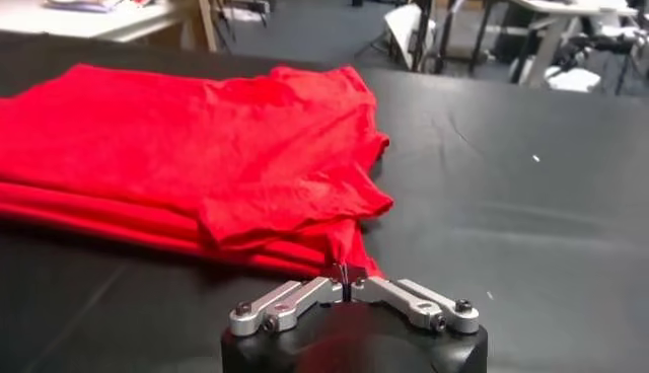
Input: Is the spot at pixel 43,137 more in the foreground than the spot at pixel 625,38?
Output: Yes
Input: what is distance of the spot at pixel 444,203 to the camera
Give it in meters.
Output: 0.324
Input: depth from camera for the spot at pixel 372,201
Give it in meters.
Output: 0.277
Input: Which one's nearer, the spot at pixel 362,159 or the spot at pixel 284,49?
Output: spot at pixel 362,159
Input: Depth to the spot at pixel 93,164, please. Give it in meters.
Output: 0.312
